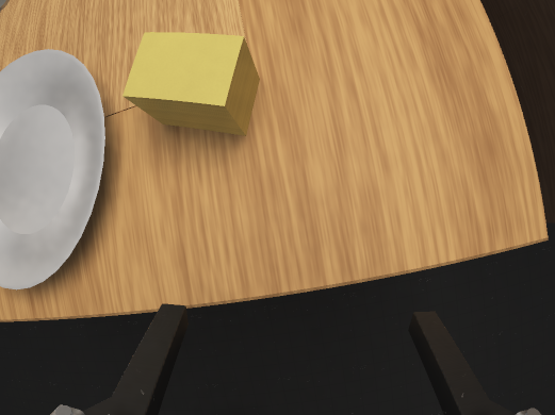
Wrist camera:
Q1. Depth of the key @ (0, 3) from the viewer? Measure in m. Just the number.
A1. 0.216

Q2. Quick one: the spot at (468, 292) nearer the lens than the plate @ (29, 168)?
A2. no

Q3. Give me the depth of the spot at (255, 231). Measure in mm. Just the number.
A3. 181

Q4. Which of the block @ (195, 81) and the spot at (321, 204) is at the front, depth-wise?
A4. block @ (195, 81)

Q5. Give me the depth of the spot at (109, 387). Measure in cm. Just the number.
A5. 88.5

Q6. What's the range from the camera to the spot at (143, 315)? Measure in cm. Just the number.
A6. 88.8

